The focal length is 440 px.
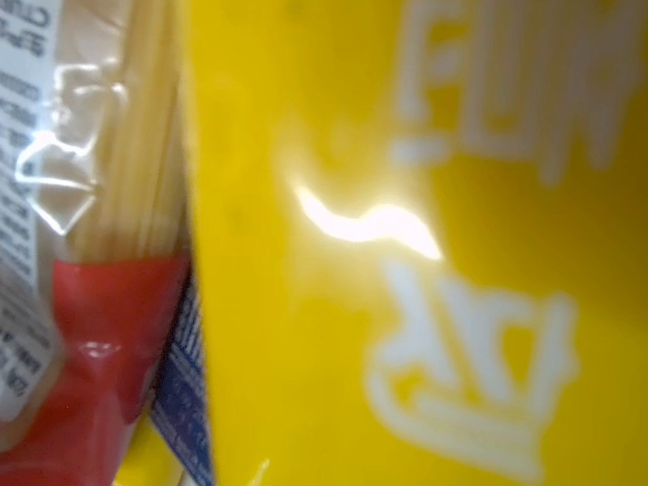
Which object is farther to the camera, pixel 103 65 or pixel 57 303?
pixel 57 303

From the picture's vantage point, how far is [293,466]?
0.09 m

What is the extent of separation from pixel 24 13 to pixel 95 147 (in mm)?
29

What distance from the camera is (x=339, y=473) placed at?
0.262 feet

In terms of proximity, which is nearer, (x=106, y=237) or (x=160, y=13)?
(x=160, y=13)

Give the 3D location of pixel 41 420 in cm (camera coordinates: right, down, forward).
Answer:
(-7.0, 4.1, 13.2)

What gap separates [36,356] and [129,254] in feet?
0.11

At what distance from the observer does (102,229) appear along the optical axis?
113 millimetres

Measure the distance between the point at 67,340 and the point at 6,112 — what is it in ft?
0.17

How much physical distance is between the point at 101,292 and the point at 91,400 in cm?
3.0

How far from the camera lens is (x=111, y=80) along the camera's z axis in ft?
0.32

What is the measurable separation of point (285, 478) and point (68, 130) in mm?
79

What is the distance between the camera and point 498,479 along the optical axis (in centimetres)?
7.1

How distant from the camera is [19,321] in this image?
12.7cm

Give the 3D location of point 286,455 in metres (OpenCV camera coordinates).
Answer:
(-0.006, 0.035, 0.087)

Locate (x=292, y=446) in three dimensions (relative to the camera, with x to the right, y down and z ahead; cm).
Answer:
(-0.5, 3.4, 8.6)

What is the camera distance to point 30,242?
0.380ft

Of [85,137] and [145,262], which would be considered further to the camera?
[145,262]

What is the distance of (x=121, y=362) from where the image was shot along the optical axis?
0.13 meters

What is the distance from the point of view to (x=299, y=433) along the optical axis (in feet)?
0.28

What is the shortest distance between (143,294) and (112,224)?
21mm
